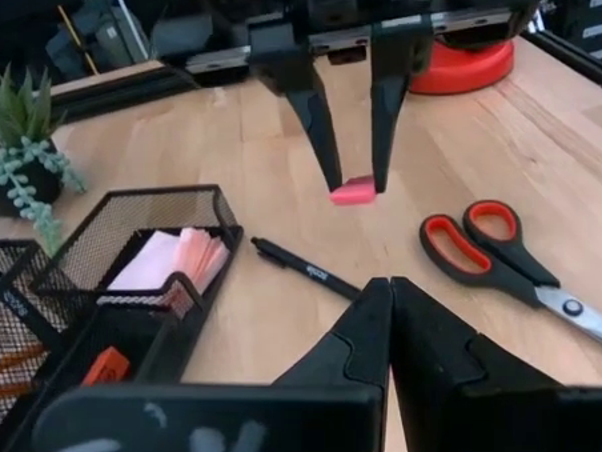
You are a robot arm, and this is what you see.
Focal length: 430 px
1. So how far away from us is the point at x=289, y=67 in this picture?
21.4 cm
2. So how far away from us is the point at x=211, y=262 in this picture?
33.5 cm
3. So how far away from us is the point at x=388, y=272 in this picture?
29.8 cm
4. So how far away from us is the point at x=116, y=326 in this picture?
29.8 cm
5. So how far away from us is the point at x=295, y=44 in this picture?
20.8 cm
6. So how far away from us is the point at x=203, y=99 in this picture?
59.9 cm
